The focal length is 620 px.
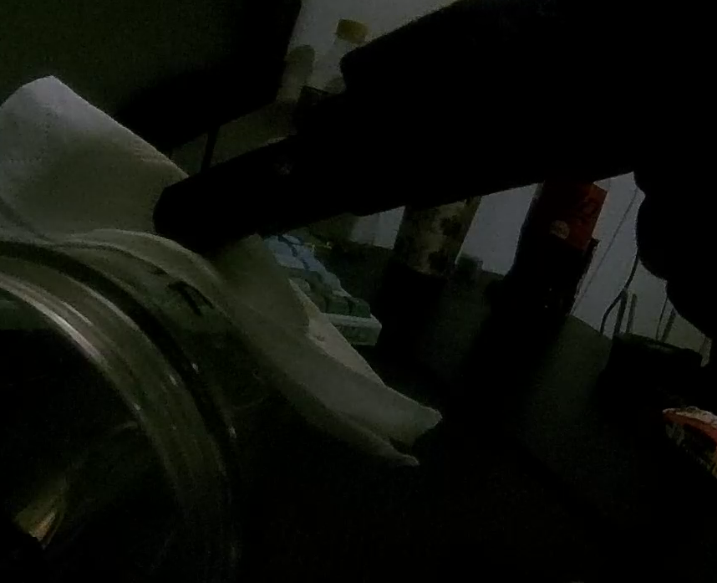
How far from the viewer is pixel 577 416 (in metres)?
0.501

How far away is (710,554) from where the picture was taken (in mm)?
350

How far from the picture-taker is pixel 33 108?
17.3cm

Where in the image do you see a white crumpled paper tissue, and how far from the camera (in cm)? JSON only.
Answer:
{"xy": [83, 172], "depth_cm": 17.7}

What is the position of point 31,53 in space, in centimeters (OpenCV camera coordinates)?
(-28.6, -23.2, 49.9)

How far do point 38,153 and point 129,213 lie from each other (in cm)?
3.5

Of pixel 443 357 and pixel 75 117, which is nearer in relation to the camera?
pixel 75 117

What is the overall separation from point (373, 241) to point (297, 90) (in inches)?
9.71

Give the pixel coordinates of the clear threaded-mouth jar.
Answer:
(33, 440)

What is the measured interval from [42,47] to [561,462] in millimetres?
551

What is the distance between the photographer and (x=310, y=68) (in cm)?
66.5

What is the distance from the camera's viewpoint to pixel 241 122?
0.648 meters

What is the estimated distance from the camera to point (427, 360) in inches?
18.88

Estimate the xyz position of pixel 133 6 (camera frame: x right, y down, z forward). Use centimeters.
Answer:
(-20.4, -28.5, 54.5)

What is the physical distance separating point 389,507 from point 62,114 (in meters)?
0.210

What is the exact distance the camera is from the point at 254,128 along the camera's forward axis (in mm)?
657

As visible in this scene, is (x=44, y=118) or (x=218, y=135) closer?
(x=44, y=118)

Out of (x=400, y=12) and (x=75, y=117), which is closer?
(x=75, y=117)

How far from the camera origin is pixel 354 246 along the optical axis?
2.588ft
